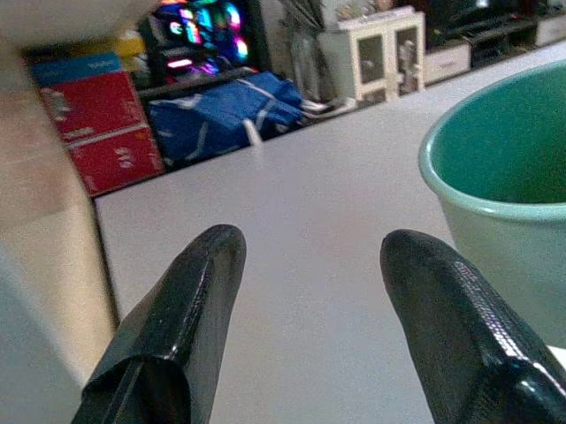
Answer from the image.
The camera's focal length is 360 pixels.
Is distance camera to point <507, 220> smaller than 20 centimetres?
Yep.

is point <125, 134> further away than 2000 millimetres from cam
Nope.

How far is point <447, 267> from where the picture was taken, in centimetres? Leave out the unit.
7.3

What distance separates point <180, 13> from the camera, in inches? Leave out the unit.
45.8

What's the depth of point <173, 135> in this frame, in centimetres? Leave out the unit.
73.9

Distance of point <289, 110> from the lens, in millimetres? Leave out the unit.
862

